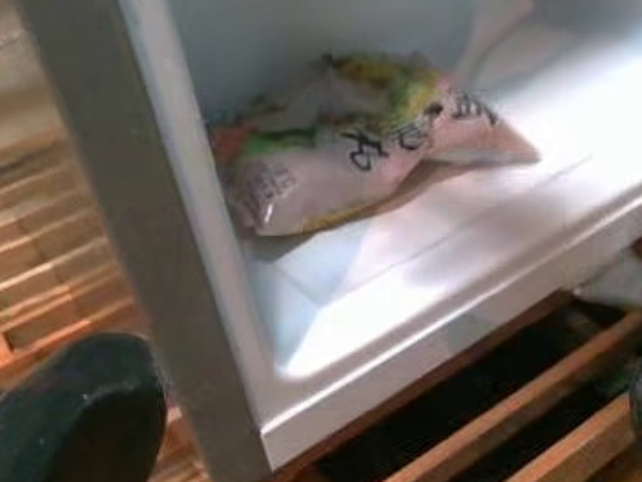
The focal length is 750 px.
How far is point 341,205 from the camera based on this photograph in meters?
0.337

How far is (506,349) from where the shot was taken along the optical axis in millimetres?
342

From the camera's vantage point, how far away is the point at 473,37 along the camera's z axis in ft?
1.650

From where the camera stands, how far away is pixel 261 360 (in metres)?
0.259

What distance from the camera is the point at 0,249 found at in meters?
0.460

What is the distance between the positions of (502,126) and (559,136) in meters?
0.042

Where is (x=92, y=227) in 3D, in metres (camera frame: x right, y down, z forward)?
(-0.069, -0.004, 0.225)

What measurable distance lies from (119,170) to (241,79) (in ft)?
0.797

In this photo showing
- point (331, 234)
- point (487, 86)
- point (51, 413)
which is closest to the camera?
point (51, 413)

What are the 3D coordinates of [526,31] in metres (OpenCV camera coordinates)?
(0.137, -0.139, 0.502)

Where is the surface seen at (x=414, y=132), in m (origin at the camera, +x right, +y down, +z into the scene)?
(0.045, -0.051, 0.360)

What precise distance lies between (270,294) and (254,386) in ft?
0.202

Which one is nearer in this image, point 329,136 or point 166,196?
point 166,196

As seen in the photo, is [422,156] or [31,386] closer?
[31,386]

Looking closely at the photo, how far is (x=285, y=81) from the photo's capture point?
0.429 m

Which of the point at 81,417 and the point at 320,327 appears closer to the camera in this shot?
the point at 81,417

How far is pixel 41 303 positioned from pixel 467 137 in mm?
239

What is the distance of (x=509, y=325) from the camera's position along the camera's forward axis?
32.6 cm

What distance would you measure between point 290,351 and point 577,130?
20.7cm

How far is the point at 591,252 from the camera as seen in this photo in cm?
34.1

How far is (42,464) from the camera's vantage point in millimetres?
66

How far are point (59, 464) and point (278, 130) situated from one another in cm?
31.2

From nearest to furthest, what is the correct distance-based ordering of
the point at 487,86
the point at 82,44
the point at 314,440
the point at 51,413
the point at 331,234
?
the point at 51,413, the point at 82,44, the point at 314,440, the point at 331,234, the point at 487,86
